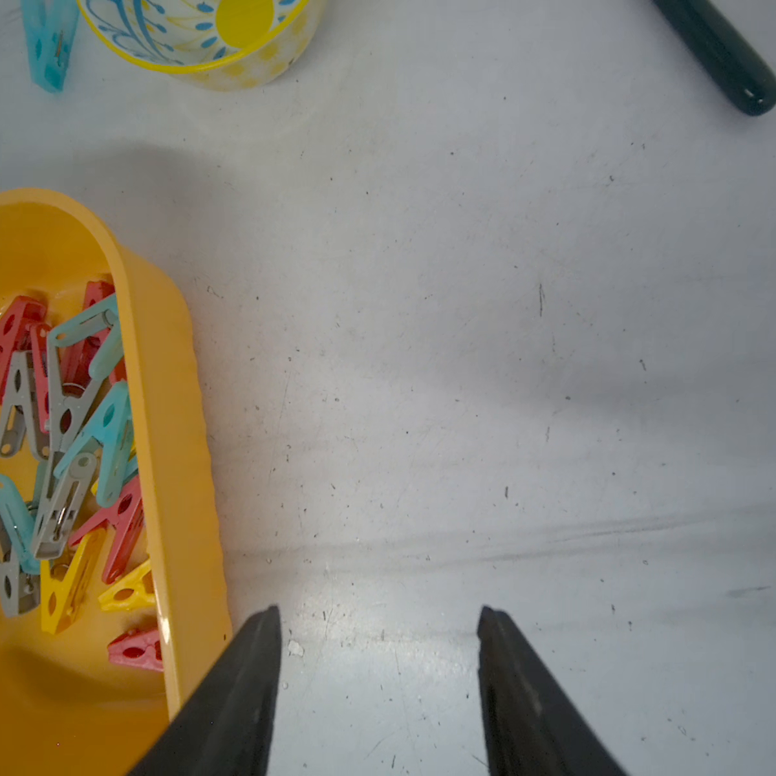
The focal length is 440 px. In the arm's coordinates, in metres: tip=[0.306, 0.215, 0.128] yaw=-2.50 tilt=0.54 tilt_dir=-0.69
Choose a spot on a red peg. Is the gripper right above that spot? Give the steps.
Red peg: at (26, 311)
Spot straight below the gripper: (419, 517)
Gap right in the picture ≈ -0.212 m
Gap up in the picture ≈ 0.097 m
Picture right, in the arm's axes = (cos(yaw), sin(yaw)) = (cos(-2.50), sin(-2.50)) = (-0.801, -0.598)
Picture up, in the arm's axes = (-sin(yaw), cos(yaw)) = (0.598, -0.801)
Move = gap right × picture right + gap up × picture up = -0.212 × (-0.801, -0.598) + 0.097 × (0.598, -0.801) = (0.228, 0.049) m
New position = tip + move = (0.306, 0.215) + (0.228, 0.049) = (0.534, 0.264) m
Length of the move = √(0.228² + 0.049²) = 0.233 m
Lined up (within 0.02 m)? 0.233 ≥ 0.02, so no
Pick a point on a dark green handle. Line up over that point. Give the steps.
Dark green handle: at (746, 79)
Spot straight below the gripper: (419, 517)
Gap right in the picture ≈ 0.139 m
Gap up in the picture ≈ 0.178 m
Picture right, in the arm's axes = (cos(yaw), sin(yaw)) = (cos(-2.50), sin(-2.50)) = (-0.801, -0.598)
Picture up, in the arm's axes = (-sin(yaw), cos(yaw)) = (0.598, -0.801)
Move = gap right × picture right + gap up × picture up = 0.139 × (-0.801, -0.598) + 0.178 × (0.598, -0.801) = (-0.005, -0.226) m
New position = tip + move = (0.306, 0.215) + (-0.005, -0.226) = (0.301, -0.011) m
Length of the move = √((-0.005)² + (-0.226)²) = 0.226 m
Lined up already (within 0.02 m)? 0.226 ≥ 0.02, so no
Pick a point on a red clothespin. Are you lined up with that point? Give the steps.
Red clothespin: at (121, 515)
Spot straight below the gripper: (419, 517)
Gap right in the picture ≈ -0.149 m
Gap up in the picture ≈ -0.002 m
Picture right, in the arm's axes = (cos(yaw), sin(yaw)) = (cos(-2.50), sin(-2.50)) = (-0.801, -0.598)
Picture up, in the arm's axes = (-sin(yaw), cos(yaw)) = (0.598, -0.801)
Move = gap right × picture right + gap up × picture up = -0.149 × (-0.801, -0.598) + (-0.002) × (0.598, -0.801) = (0.118, 0.091) m
New position = tip + move = (0.306, 0.215) + (0.118, 0.091) = (0.424, 0.306) m
Length of the move = √(0.118² + 0.091²) = 0.149 m
Lined up (within 0.02 m)? 0.149 ≥ 0.02, so no
